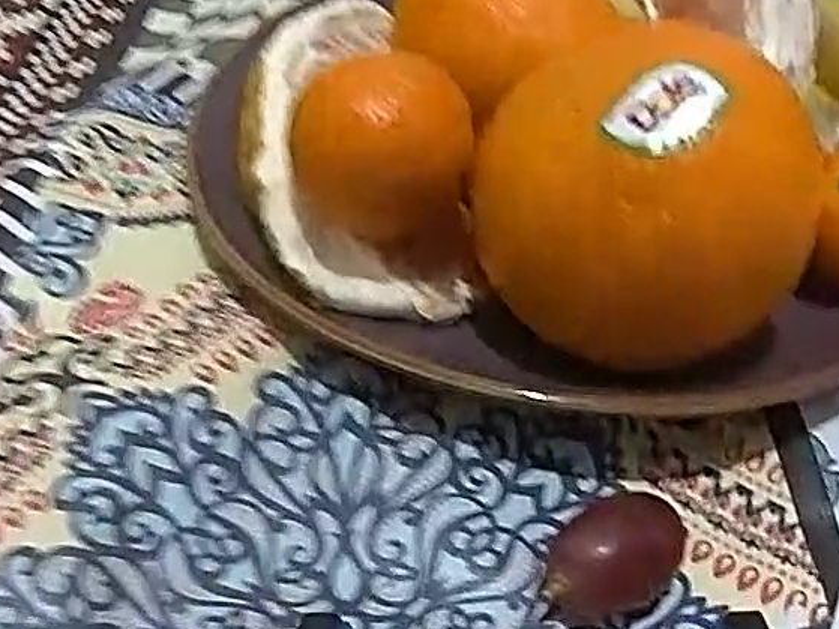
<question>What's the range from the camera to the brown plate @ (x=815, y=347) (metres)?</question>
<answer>Approx. 0.183 m.</answer>
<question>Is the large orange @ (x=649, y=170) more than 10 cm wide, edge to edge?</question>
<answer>No.</answer>
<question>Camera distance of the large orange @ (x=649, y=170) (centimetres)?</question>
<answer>Approx. 14.2 cm.</answer>
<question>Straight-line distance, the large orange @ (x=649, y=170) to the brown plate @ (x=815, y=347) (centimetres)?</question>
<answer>Approx. 6.3 cm.</answer>
